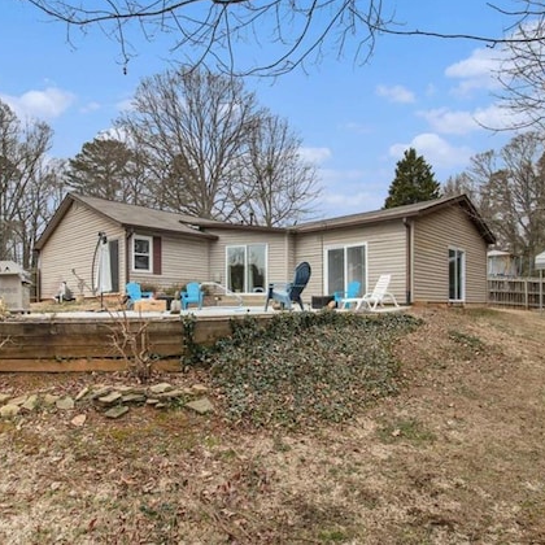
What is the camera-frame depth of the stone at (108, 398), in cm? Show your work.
Opposite edges: (100, 403), (121, 394)
Real span parallel to the image plane ≈ 21.1 cm
Apparent span = √((121 - 100)² + (403 - 394)²) = 23 px
Focal length ≈ 450 px
Distance from the camera = focal length · real span / apparent span = 450 · 21.1 / 23 = 412.8 cm
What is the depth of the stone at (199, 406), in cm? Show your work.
Opposite edges: (188, 408), (212, 402)
Real span parallel to the image plane ≈ 22.6 cm
Apparent span = √((212 - 188)² + (408 - 402)²) = 25 px
Distance from the camera = focal length · real span / apparent span = 450 · 22.6 / 25 = 406.8 cm
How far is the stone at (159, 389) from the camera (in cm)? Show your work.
Opposite edges: (148, 393), (172, 385)
Real span parallel to the image plane ≈ 24.4 cm
Apparent span = √((172 - 148)² + (393 - 385)²) = 25 px
Distance from the camera = focal length · real span / apparent span = 450 · 24.4 / 25 = 439.2 cm
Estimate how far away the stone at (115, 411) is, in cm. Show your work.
Opposite edges: (105, 416), (128, 406)
Real span parallel to the image plane ≈ 22.4 cm
Apparent span = √((128 - 105)² + (416 - 406)²) = 25 px
Distance from the camera = focal length · real span / apparent span = 450 · 22.4 / 25 = 403.2 cm
